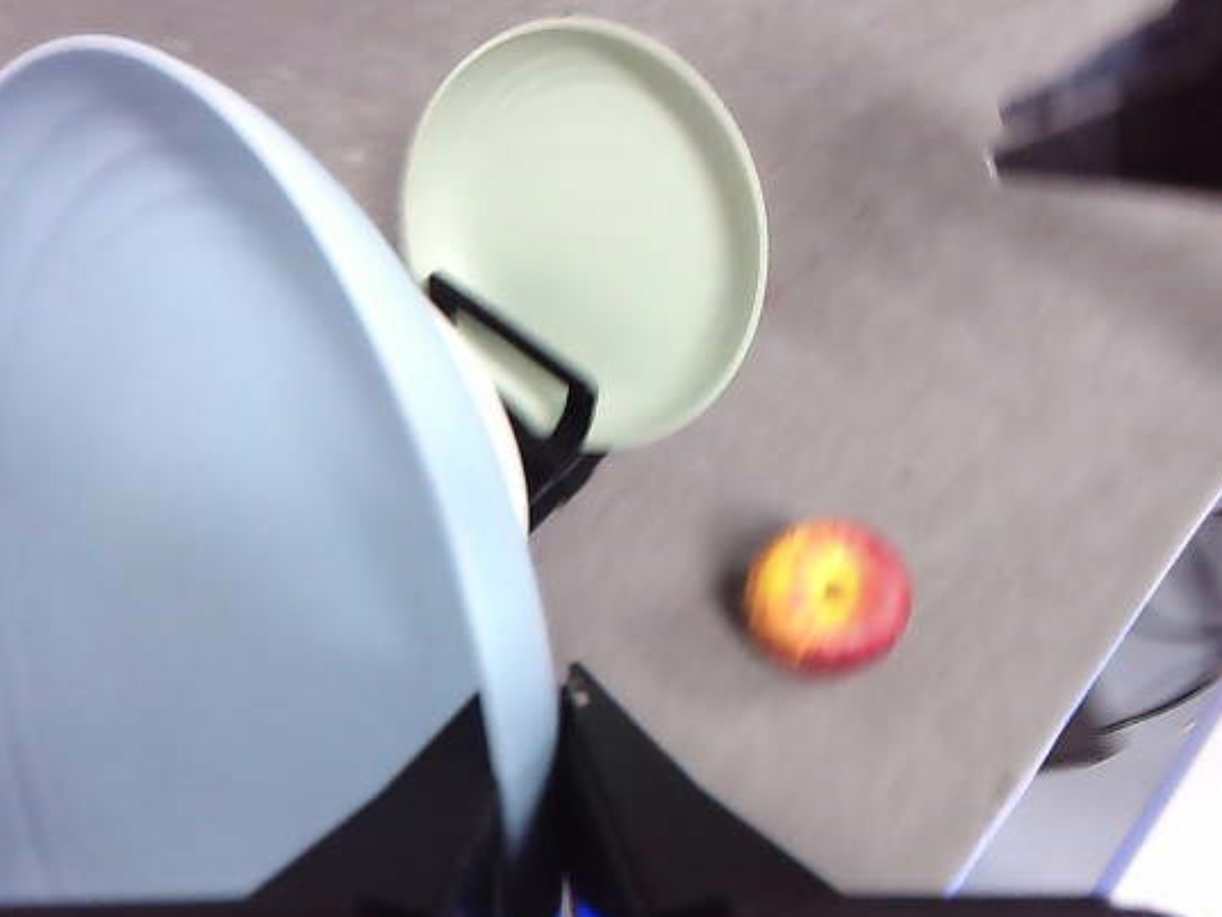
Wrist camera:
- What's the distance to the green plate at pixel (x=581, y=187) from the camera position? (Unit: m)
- 0.500m.
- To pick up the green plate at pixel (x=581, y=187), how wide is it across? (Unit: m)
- 0.189m.
